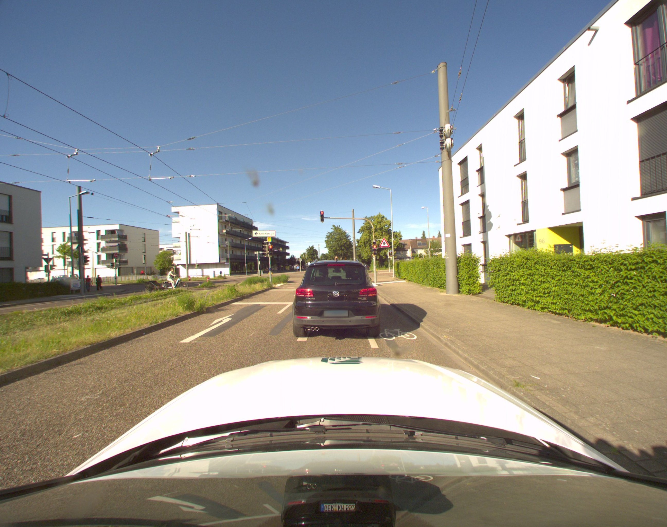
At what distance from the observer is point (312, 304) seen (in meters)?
4.80

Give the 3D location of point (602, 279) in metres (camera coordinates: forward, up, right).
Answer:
(4.96, -0.35, 5.25)

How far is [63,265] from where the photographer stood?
196 feet

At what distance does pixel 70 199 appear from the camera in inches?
853

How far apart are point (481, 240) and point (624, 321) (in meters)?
11.1

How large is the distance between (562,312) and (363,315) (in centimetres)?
537

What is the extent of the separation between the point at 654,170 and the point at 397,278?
16.1m

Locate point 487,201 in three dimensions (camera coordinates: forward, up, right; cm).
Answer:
(1434, 342, 858)

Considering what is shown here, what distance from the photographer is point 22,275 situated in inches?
812

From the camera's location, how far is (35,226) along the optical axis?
21678 millimetres

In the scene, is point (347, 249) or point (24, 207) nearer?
point (24, 207)

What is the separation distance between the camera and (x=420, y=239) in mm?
75327

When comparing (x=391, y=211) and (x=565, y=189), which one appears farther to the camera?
(x=391, y=211)

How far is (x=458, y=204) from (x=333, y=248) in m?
50.7

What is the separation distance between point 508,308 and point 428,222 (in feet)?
85.1

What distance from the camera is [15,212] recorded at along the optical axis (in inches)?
801

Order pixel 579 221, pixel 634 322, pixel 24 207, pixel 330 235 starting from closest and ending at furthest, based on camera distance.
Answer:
1. pixel 634 322
2. pixel 579 221
3. pixel 24 207
4. pixel 330 235

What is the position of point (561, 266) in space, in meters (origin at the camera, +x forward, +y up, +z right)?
(5.85, -0.11, 5.24)

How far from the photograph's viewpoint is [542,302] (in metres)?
6.54

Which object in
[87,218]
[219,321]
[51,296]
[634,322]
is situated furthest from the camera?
[87,218]

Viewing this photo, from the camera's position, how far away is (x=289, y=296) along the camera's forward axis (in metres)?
12.5

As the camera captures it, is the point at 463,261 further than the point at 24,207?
No

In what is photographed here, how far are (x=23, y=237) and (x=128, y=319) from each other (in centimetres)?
2503
